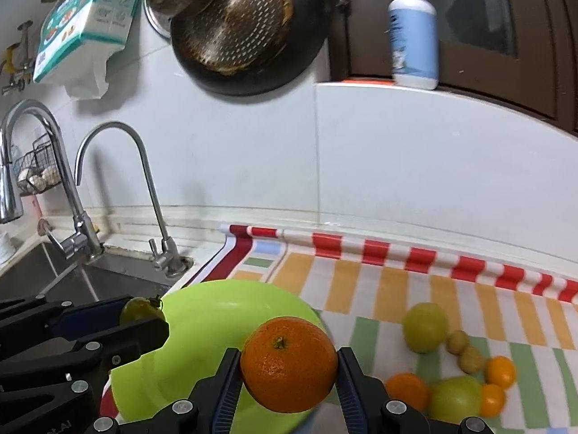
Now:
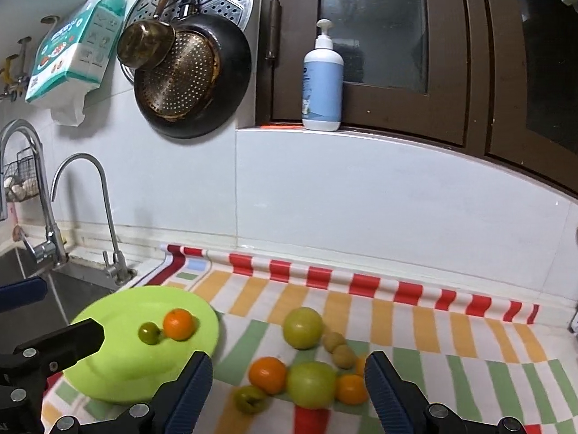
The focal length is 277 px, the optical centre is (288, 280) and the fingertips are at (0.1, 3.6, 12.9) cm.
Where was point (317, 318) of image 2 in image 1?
[442, 314]
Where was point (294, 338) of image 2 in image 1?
[420, 341]
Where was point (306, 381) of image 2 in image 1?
[457, 399]
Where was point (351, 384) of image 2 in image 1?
[491, 395]
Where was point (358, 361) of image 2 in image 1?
[488, 363]
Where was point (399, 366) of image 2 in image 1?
[516, 363]
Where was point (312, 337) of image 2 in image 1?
[439, 338]
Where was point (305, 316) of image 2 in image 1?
[431, 314]
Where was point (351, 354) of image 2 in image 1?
[480, 356]
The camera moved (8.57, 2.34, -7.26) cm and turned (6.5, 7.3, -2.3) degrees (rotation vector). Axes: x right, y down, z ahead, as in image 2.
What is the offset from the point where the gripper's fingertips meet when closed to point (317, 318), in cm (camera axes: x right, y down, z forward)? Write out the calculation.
Same point in image 1: (442, 314)
Lens distortion: too large to triangulate
Estimated depth ≈ 32.3 cm
Right of the camera = (x - centre x) × depth / focal length = (317 - 288) × 32.3 / 277 = 3.4 cm
Down from the camera = (y - centre y) × depth / focal length = (318 - 280) × 32.3 / 277 = 4.4 cm
From the fingertips = (right, down, depth) - fingertips = (3.4, 4.4, 32.3) - (0.1, 3.6, 12.9) = (3.3, 0.8, 19.4) cm
If I closed now, would that point be between the fingertips? no
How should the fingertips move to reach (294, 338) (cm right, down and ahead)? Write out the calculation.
Same point in image 1: (420, 341)
Lens distortion: too large to triangulate
Estimated depth ≈ 31.7 cm
Right of the camera = (x - centre x) × depth / focal length = (294 - 288) × 31.7 / 277 = 0.7 cm
Down from the camera = (y - centre y) × depth / focal length = (338 - 280) × 31.7 / 277 = 6.6 cm
From the fingertips = (right, down, depth) - fingertips = (0.7, 6.6, 31.7) - (0.1, 3.6, 12.9) = (0.6, 3.0, 18.8) cm
If I closed now, would that point be between the fingertips? no
